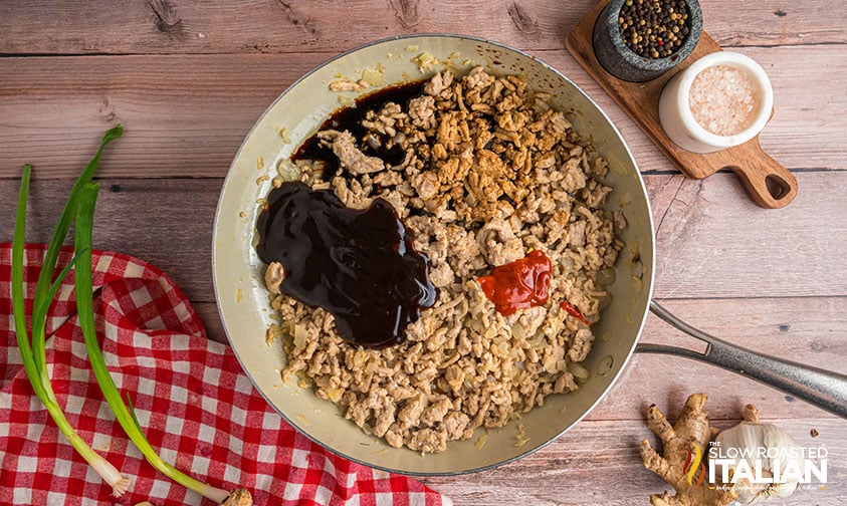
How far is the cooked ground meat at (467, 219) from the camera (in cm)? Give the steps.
Opposite edges: (443, 71), (443, 451)
Actual size ≈ 27.3 cm
Size in pixels = 451 - 71 = 380 px
Focal length ≈ 1010 px
Distance = focal length · actual size / size in pixels = 1010 · 27.3 / 380 = 72.6 cm
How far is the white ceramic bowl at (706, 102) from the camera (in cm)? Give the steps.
Opposite edges: (659, 102), (773, 102)
Actual size ≈ 8.3 cm
Size in pixels = 773 - 659 = 114 px
Distance = focal length · actual size / size in pixels = 1010 · 8.3 / 114 = 73.5 cm
